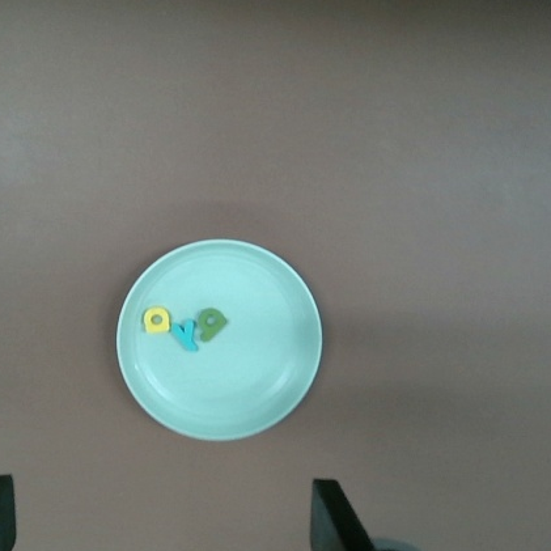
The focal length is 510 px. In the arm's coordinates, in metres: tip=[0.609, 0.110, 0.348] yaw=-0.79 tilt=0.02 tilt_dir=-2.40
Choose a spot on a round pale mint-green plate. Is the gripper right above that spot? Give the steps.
Round pale mint-green plate: at (221, 391)
Going straight down, the gripper lands at: (187, 318)
Gap right in the image ≈ 0.034 m
Gap up in the image ≈ -0.078 m
Image right, in the arm's axes = (cos(yaw), sin(yaw)) = (cos(-0.79), sin(-0.79)) = (0.704, -0.710)
Image up, in the arm's axes = (-sin(yaw), cos(yaw)) = (0.710, 0.704)
Move = gap right × image right + gap up × image up = 0.034 × (0.704, -0.710) + (-0.078) × (0.710, 0.704) = (-0.031, -0.079) m
New position = tip + move = (0.609, 0.110) + (-0.031, -0.079) = (0.578, 0.031) m
Length of the move = √((-0.031)² + (-0.079)²) = 0.085 m
Lined up (within 0.02 m)? 0.085 ≥ 0.02, so no
